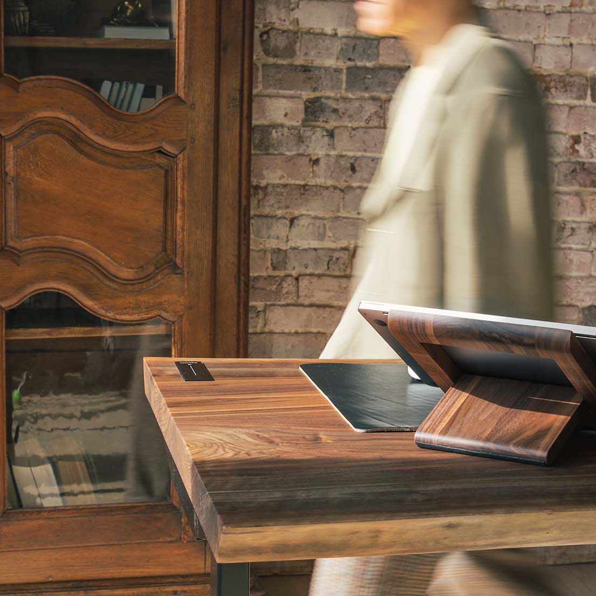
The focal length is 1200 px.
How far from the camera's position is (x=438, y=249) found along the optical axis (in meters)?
1.94

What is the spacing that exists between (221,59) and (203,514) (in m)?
1.47

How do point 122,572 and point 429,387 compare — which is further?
point 122,572

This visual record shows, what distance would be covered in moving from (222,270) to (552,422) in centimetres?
131

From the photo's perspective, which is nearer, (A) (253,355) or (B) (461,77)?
(B) (461,77)

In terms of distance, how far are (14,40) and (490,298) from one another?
1.24 metres

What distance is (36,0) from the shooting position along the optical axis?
2.56 m

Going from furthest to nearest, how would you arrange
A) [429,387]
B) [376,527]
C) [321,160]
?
[321,160], [429,387], [376,527]

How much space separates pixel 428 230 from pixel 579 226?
4.78ft

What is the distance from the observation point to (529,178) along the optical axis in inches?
73.4

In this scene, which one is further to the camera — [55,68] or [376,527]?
[55,68]

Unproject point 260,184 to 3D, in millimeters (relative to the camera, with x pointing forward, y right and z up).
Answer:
(3112, -95, 291)

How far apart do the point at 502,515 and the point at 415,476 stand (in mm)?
143

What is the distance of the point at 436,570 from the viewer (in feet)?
6.43

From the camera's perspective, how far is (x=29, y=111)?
2.55m

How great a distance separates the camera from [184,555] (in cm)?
272

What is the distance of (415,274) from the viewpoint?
1960 mm

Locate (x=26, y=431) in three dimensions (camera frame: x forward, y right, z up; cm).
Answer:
(269, -60, -30)

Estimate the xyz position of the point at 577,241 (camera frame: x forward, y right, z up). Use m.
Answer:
(3.29, 0.77, 0.16)

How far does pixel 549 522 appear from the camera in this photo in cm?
130

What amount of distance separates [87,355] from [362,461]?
1.36 metres

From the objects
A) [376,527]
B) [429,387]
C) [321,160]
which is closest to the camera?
[376,527]

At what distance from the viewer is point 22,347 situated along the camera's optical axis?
2.65 m
